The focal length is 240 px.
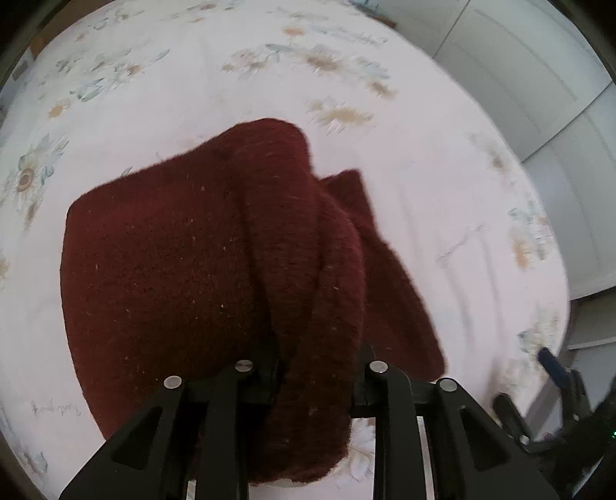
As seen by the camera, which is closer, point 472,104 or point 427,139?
point 427,139

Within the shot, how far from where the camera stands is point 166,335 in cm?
9.5

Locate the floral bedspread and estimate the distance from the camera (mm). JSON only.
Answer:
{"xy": [442, 192], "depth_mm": 254}

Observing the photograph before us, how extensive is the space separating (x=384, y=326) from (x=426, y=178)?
19.9 centimetres

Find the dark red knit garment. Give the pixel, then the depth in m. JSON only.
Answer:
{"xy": [192, 269], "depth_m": 0.105}

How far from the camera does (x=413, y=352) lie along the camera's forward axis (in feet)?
0.493

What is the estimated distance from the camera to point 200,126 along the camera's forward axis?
0.208 meters

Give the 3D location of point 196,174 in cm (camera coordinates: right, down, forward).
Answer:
(-7.0, -5.2, 12.7)

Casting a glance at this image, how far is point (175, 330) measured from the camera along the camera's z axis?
0.315ft

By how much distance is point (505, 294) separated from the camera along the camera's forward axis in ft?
0.783

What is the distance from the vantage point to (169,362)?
9.3cm

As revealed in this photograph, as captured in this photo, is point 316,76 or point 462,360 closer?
point 462,360

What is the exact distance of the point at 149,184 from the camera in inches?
4.79

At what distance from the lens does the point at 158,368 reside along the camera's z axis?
0.299 ft

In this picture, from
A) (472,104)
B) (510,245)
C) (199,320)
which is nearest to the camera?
(199,320)

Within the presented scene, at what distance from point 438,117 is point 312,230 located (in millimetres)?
391

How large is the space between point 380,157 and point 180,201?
0.215 m

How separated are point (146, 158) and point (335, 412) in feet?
0.857

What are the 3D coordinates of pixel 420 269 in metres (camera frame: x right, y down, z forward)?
(0.108, 0.009, 0.215)
